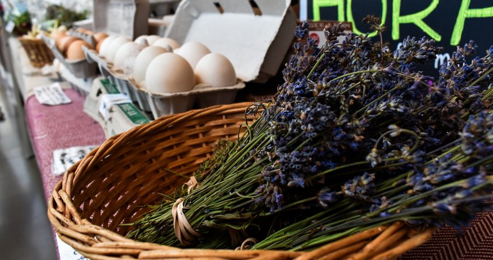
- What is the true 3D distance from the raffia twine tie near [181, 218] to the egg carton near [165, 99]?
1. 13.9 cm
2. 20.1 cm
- 2. 20.1 cm
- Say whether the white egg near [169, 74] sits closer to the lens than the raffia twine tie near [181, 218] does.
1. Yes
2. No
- 2. No
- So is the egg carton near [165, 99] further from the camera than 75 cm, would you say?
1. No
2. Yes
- 1. No
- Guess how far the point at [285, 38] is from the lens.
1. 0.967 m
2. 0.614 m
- 2. 0.614 m
